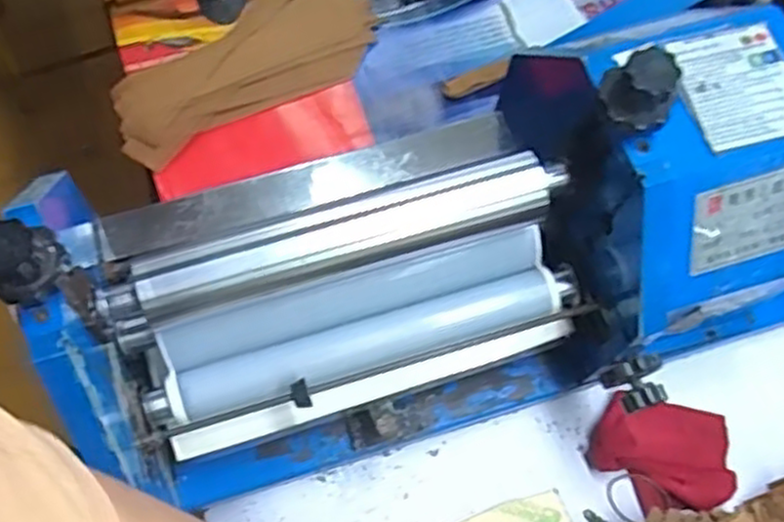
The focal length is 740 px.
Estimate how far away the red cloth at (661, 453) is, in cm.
58.8
